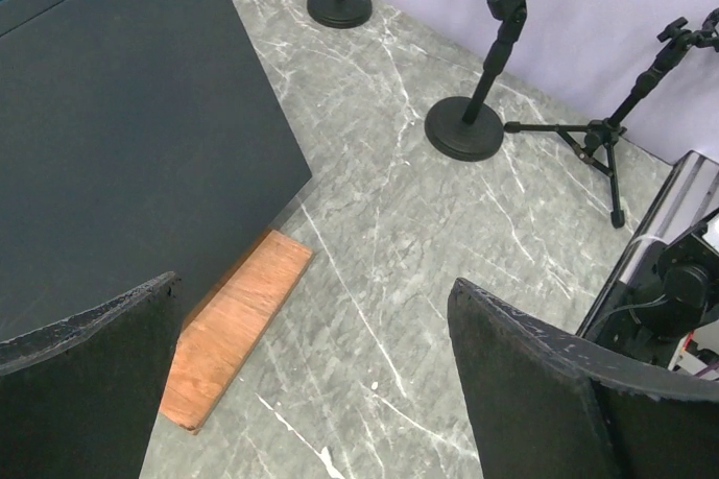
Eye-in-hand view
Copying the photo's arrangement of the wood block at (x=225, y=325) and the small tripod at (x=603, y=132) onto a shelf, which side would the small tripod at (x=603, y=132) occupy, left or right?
right
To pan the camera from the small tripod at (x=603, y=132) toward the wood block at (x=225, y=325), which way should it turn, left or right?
left
